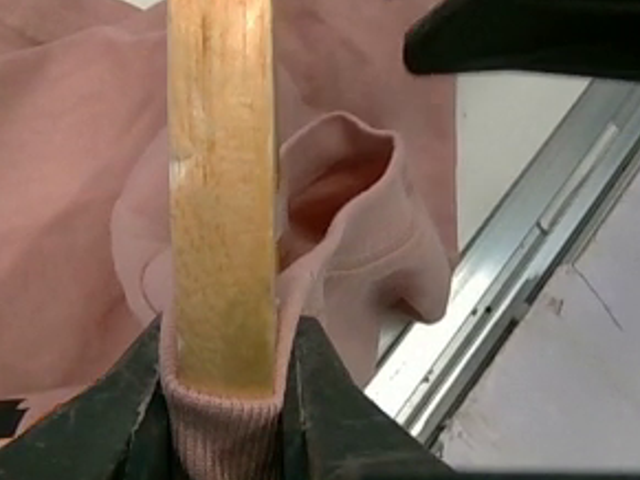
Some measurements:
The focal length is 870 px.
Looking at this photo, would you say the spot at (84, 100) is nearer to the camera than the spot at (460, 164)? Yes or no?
yes
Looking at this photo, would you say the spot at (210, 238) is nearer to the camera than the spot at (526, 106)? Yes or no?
yes
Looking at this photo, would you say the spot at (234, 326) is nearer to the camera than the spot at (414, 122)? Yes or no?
yes
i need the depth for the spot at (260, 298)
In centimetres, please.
9.3 centimeters
